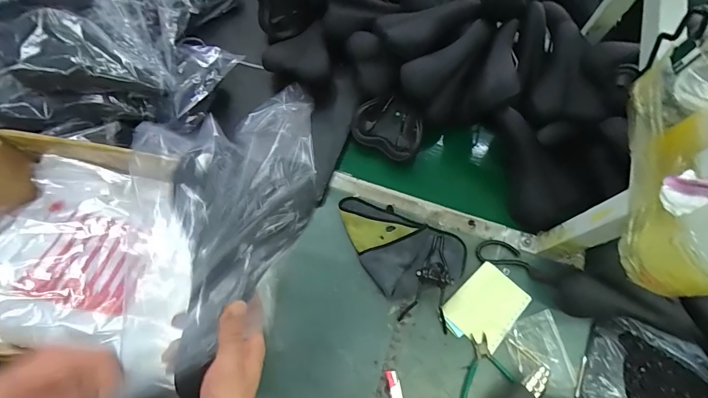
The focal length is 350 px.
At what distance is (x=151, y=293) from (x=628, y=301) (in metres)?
0.821

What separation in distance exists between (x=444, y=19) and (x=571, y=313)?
651 mm

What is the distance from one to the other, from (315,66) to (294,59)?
0.048 metres

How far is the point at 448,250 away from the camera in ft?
2.359

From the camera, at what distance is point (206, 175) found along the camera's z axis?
0.419 m

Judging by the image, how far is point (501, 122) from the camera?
734 millimetres

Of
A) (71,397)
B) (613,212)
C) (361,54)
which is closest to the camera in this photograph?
(71,397)

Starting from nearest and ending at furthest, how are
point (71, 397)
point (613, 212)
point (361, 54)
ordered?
point (71, 397) → point (613, 212) → point (361, 54)

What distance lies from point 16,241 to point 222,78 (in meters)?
0.469

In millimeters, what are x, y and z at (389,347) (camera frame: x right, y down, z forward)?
(66, 280, 667)

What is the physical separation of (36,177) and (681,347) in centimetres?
116.3

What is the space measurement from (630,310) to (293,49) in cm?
82.9

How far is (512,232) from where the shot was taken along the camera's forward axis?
0.732m

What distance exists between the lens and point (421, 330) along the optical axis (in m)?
0.671

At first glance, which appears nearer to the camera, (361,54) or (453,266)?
(453,266)

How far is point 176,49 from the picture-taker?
0.765 m

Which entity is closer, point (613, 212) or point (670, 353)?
point (613, 212)

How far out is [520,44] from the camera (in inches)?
31.26

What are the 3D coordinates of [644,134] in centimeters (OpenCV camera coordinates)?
(38.1, -8.5, 46.5)

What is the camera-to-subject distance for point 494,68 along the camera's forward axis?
28.36 inches

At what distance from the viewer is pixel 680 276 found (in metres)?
0.407

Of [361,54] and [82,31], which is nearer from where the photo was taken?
[82,31]

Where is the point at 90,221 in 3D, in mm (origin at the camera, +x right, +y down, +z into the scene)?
(-461, 39, 618)
